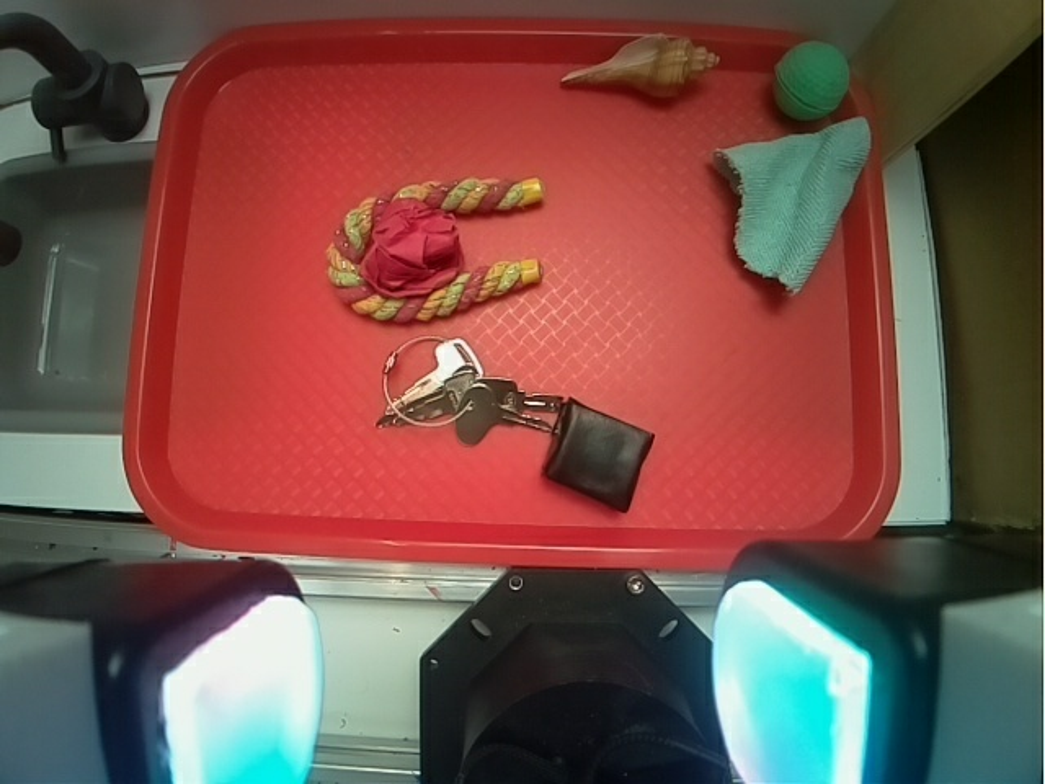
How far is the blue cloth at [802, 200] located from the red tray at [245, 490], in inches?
It comes to 13.3 in.
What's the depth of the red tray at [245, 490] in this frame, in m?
Around 0.290 m.
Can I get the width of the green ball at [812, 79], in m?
I'd say 0.041 m.
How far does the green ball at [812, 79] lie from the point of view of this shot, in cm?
About 27.3 cm from the camera.
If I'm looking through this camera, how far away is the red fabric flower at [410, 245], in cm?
Around 27.8 cm.
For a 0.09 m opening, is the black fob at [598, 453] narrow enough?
yes
